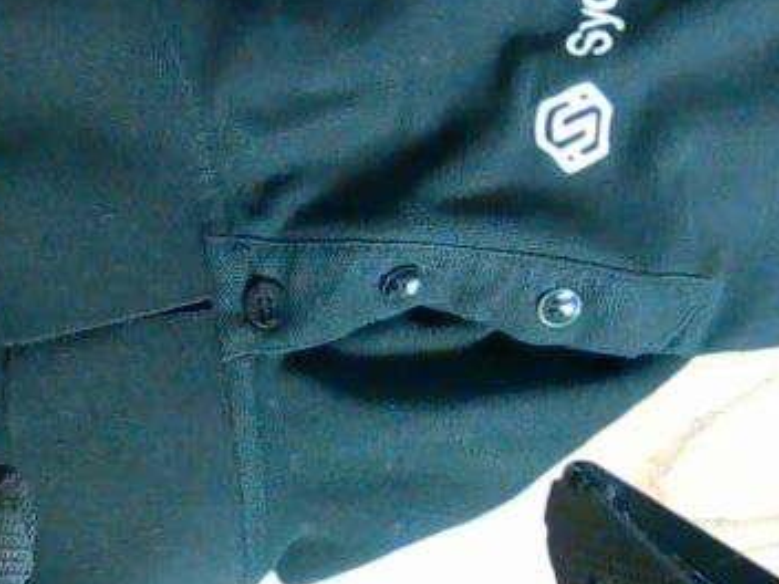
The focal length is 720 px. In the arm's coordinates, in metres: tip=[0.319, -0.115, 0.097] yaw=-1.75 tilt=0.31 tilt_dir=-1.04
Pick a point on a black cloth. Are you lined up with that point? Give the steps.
Black cloth: pixel (576, 78)
Going straight down, the gripper lands at: (207, 300)
Error right in the image ~ 0.099 m
Error up in the image ~ 0.053 m
Image right, in the arm's axes = (cos(yaw), sin(yaw)) = (cos(-1.75), sin(-1.75)) = (-0.178, -0.984)
Image up, in the arm's axes = (-sin(yaw), cos(yaw)) = (0.984, -0.178)
Move = error right * image right + error up * image up = 0.099 * (-0.178, -0.984) + 0.053 * (0.984, -0.178) = (0.035, -0.107) m
Goal = tip + move = (0.319, -0.115) + (0.035, -0.107) = (0.354, -0.222) m
Distance to move = sqrt(0.035**2 + (-0.107)**2) = 0.113 m
Lined up (within 0.02 m)? 0.113 >= 0.02, so no
